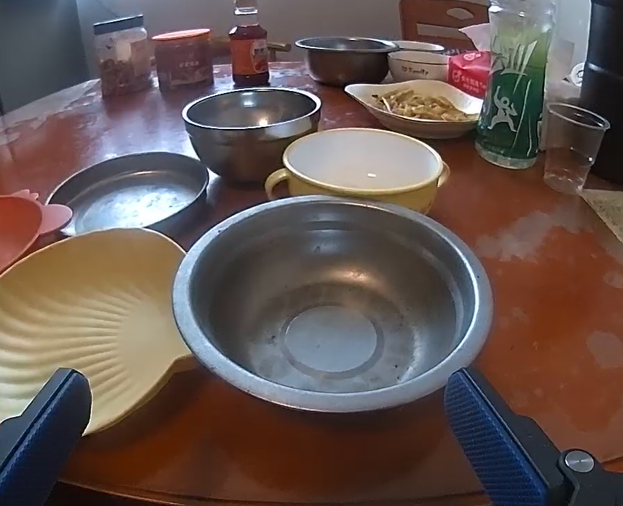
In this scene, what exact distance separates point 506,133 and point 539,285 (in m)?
0.188

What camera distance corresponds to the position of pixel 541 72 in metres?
0.335

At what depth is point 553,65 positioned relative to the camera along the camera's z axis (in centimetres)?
41.6

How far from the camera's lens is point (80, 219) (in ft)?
1.029

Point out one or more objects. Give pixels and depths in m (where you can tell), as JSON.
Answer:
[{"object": "clear cup", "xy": [571, 146]}, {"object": "green-labelled bottle", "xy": [517, 67], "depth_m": 0.337}]

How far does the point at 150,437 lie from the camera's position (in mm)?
169

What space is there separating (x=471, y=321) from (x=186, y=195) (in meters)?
0.256

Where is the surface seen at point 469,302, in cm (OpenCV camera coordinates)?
(7.3, 2.3, 18.6)

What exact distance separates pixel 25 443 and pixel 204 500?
4.03 inches

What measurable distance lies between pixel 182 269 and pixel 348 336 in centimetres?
9.2

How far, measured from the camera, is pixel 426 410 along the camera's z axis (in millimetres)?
184

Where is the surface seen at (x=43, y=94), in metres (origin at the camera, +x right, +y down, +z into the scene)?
(-0.842, -0.511, 1.091)

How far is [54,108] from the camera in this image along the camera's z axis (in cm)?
63.1

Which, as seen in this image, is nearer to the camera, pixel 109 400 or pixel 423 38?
pixel 109 400

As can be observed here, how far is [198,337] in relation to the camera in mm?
162

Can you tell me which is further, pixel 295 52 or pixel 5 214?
pixel 295 52

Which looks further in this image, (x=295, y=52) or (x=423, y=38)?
(x=295, y=52)

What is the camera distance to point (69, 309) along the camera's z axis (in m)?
0.225
